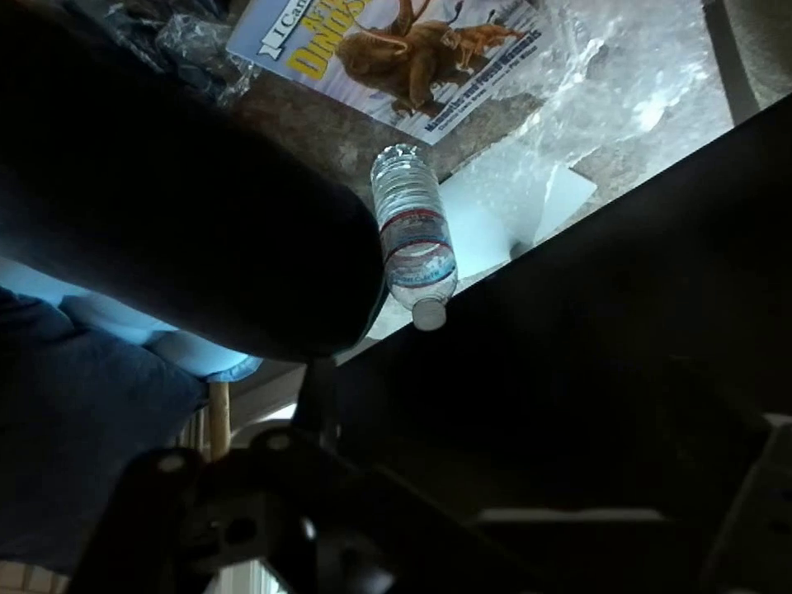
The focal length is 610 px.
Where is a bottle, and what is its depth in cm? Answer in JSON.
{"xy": [408, 207], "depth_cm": 55.2}
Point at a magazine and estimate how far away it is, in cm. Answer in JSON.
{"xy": [408, 58], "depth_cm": 50.3}
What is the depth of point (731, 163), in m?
0.499
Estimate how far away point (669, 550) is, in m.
0.089
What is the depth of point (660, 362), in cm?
47.7
